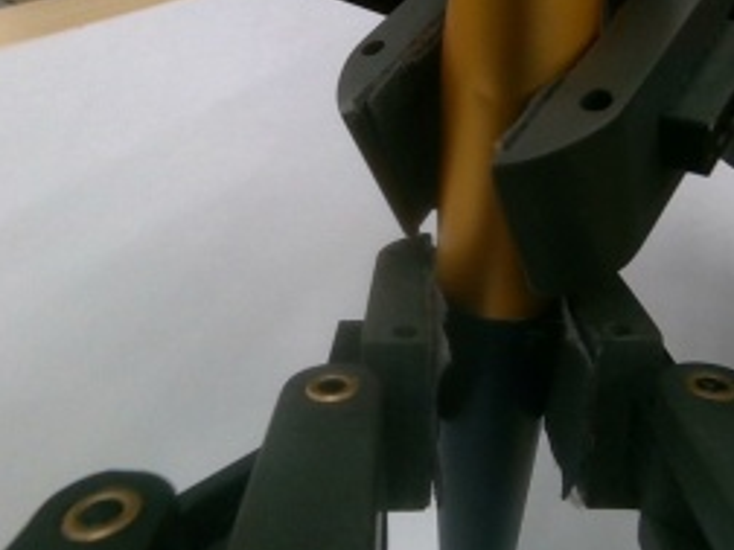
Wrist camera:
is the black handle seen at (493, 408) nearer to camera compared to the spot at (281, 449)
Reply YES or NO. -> NO
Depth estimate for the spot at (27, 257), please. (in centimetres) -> 27 cm
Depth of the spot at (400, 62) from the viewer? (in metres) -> 0.07 m
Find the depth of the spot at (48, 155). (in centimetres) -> 32 cm
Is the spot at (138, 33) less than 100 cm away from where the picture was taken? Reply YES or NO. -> YES
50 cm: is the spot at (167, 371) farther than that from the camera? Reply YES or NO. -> NO
